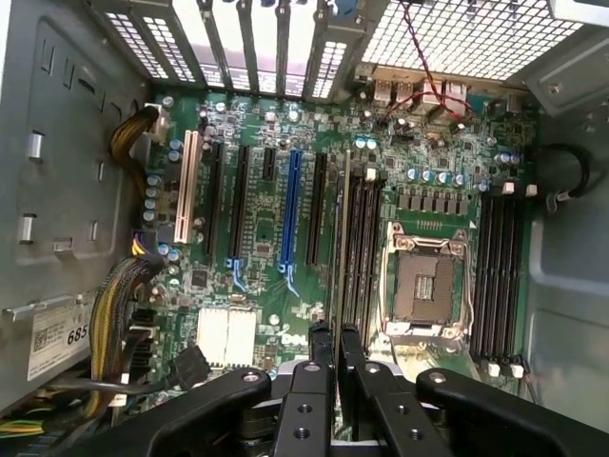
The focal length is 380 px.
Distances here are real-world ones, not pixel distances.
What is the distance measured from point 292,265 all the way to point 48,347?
0.164 metres

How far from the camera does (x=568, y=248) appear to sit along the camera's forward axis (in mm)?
283

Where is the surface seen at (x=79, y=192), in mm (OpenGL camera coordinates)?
(-130, 23, -214)

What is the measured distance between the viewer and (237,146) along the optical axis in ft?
0.992

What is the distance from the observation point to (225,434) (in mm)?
94

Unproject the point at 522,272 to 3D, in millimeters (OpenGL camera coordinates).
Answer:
(187, -34, -317)

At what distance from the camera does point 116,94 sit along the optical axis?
248 millimetres

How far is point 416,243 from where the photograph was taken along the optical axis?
31.0 cm

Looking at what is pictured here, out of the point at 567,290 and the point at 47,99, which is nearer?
the point at 47,99

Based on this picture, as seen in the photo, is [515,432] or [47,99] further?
[47,99]

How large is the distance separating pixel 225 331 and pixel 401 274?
14.8cm

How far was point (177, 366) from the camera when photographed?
239 mm

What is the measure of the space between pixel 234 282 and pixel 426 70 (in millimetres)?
209

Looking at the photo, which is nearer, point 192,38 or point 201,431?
point 201,431

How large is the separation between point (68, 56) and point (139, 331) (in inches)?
7.40

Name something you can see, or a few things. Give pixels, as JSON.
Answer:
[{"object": "ram", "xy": [343, 228]}]

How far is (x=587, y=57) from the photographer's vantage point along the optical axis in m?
0.218

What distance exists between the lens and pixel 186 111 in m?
0.300
